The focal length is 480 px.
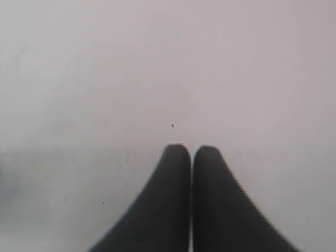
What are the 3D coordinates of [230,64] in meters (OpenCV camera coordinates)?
(0.052, -0.052, 0.399)

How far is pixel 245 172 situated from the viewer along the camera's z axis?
0.968ft

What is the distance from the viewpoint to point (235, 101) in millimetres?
356

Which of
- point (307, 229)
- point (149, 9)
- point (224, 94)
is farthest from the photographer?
point (149, 9)

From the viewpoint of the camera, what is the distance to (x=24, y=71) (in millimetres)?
417

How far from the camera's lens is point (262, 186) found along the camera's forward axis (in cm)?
28.5

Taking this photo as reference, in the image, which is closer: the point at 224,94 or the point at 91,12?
the point at 224,94

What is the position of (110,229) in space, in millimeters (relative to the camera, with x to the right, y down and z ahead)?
(-31, 55, 268)

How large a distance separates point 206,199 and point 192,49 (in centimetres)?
34.2

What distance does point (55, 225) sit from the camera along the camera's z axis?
0.905 ft

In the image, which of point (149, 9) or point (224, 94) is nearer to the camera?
point (224, 94)

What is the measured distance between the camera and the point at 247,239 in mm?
79

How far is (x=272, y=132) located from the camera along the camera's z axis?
32.4 cm

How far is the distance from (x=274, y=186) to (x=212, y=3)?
278 mm

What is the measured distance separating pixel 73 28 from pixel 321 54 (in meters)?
0.244

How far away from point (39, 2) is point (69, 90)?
208 mm

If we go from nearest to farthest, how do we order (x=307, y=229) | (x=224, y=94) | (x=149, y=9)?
(x=307, y=229) → (x=224, y=94) → (x=149, y=9)

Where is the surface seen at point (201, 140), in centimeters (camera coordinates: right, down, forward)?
(2.3, 1.0, 32.2)

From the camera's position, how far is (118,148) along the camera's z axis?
32.3 cm

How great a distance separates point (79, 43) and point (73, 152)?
0.163m

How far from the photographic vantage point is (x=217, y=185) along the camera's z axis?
0.323 feet

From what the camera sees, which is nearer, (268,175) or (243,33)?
(268,175)

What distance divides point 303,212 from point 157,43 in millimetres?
230
